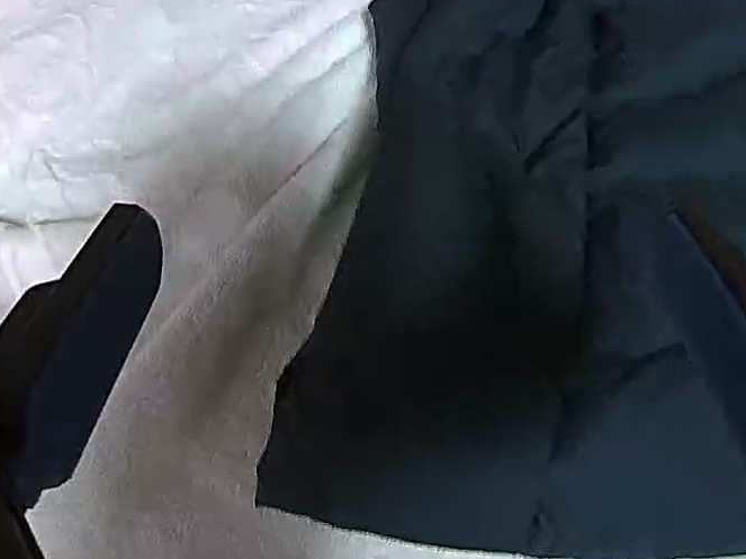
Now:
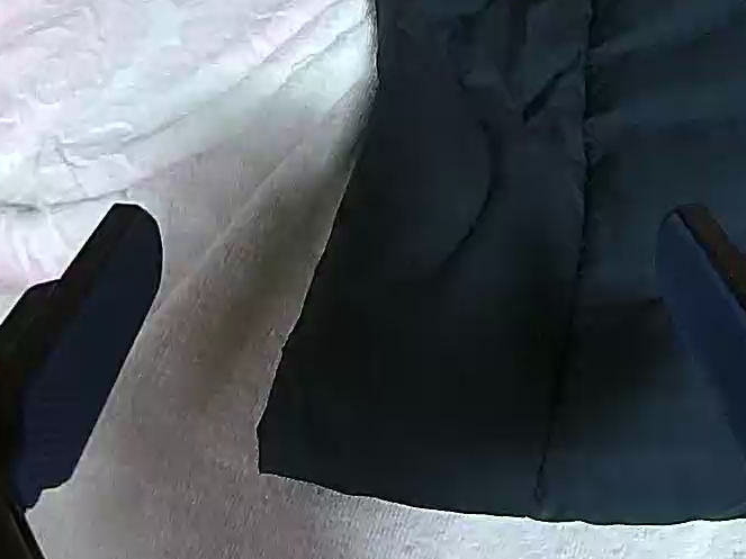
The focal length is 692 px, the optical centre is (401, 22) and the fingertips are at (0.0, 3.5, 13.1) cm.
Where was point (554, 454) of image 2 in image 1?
[551, 494]
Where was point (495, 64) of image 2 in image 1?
[498, 109]
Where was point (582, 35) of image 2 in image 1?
[584, 81]
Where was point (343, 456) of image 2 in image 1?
[336, 493]
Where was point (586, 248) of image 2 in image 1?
[587, 303]
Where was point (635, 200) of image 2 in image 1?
[634, 256]
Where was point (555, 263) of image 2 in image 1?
[556, 317]
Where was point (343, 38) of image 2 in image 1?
[340, 65]
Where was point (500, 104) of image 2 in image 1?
[502, 151]
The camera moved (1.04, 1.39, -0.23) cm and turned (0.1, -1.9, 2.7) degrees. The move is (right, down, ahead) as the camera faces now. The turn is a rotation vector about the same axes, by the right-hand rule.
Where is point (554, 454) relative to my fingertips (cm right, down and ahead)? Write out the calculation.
Match in image 1: (551, 494)
Lens distortion: too large to triangulate
Estimated depth ≈ 14.7 cm
Right of the camera ≈ 3.8 cm
Down from the camera ≈ 10.9 cm
From the fingertips = (right, down, depth) - fingertips = (3.8, 10.9, 14.7) - (0.0, 3.5, 13.1) = (3.8, 7.4, 1.6) cm
Between the fingers? no
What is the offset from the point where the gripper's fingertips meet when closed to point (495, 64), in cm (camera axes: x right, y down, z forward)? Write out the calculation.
Match in image 1: (498, 109)
Lens distortion: small
With the camera's turn undone = (498, 109) rotated by (-0.1, 1.9, -2.7) degrees = (526, 105)
Parallax in y = 105 - 64 = 41 px
Pixels from centre = 105 - 22 = 83 px
Depth = (focal length * move down - pixels from centre * move ahead) / parallax = (692 * 1.39 - 83 * (-0.23)) / 41 = (961.88 - (-19.09)) / 41 = 980.97 / 41 = 23.9 cm
Right of the camera = (x - centre x) * depth / focal length = (495 - 401) * 23.9 / 692 = 3.2 cm
Down from the camera = (y - centre y) * depth / focal length = (64 - 22) * 23.9 / 692 = 1.5 cm
From the fingertips = (right, down, depth) - fingertips = (3.2, 1.5, 23.9) - (0.0, 3.5, 13.1) = (3.2, -2.0, 10.8) cm
Between the fingers? no
